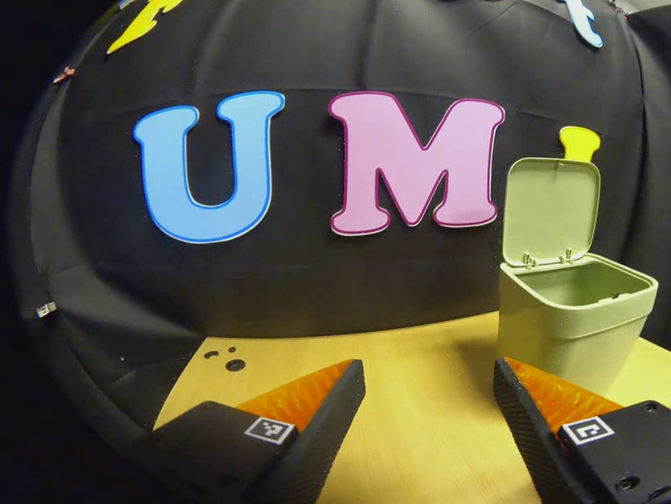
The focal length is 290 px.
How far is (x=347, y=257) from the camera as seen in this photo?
0.571m

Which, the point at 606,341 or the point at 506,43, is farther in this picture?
the point at 506,43

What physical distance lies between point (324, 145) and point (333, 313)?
410 mm

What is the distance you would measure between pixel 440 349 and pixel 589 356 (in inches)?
14.90

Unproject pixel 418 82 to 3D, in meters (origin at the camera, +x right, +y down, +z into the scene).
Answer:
(0.128, -0.355, 0.419)

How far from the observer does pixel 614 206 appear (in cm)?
49.8

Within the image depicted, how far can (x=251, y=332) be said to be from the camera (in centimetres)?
69.3

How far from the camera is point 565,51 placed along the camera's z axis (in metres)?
0.348

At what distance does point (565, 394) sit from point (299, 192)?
49.4cm

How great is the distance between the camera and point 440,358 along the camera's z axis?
0.547 metres

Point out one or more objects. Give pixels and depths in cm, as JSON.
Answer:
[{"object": "bin", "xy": [573, 322], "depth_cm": 21.4}]

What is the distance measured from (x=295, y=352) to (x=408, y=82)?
27.96 inches

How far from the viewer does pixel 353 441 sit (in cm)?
37.3

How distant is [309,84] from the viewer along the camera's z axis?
424 mm

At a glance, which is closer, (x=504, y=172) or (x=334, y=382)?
(x=334, y=382)

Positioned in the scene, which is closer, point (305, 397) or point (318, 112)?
point (305, 397)

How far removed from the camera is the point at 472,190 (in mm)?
499

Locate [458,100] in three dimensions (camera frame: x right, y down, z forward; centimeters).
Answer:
(21.2, -32.9, 42.9)
